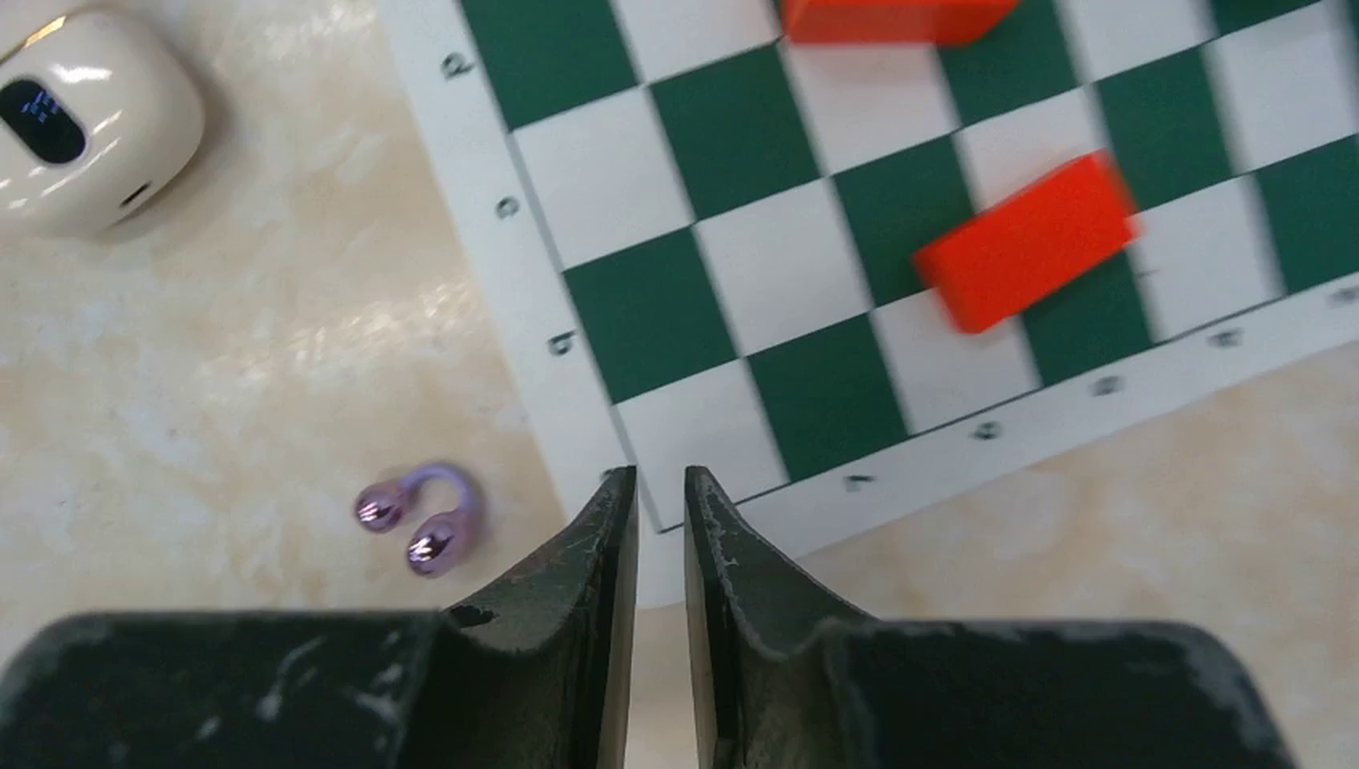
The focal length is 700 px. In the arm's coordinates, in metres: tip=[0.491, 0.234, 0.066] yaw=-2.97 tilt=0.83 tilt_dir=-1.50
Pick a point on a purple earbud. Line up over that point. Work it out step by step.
Purple earbud: pixel (441, 543)
Spot straight below the gripper: (647, 459)
Error right in the image ≈ -0.055 m
Error up in the image ≈ -0.022 m
Image right, in the arm's axes = (cos(yaw), sin(yaw)) = (cos(-2.97), sin(-2.97)) = (-0.985, -0.171)
Image up, in the arm's axes = (-sin(yaw), cos(yaw)) = (0.171, -0.985)
Move = error right × image right + error up × image up = -0.055 × (-0.985, -0.171) + (-0.022) × (0.171, -0.985) = (0.050, 0.031) m
Target = tip + move = (0.491, 0.234) + (0.050, 0.031) = (0.541, 0.265) m
Length of the move = √(0.050² + 0.031²) = 0.059 m
Lined up before moving (within 0.02 m)? 0.059 ≥ 0.02, so no
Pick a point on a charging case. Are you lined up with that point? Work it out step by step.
Charging case: pixel (101, 103)
Spot straight below the gripper: (647, 459)
Error right in the image ≈ -0.121 m
Error up in the image ≈ 0.082 m
Image right, in the arm's axes = (cos(yaw), sin(yaw)) = (cos(-2.97), sin(-2.97)) = (-0.985, -0.171)
Image up, in the arm's axes = (-sin(yaw), cos(yaw)) = (0.171, -0.985)
Move = error right × image right + error up × image up = -0.121 × (-0.985, -0.171) + 0.082 × (0.171, -0.985) = (0.133, -0.060) m
Target = tip + move = (0.491, 0.234) + (0.133, -0.060) = (0.624, 0.174) m
Length of the move = √(0.133² + (-0.060)²) = 0.146 m
Lined up (within 0.02 m)? 0.146 ≥ 0.02, so no
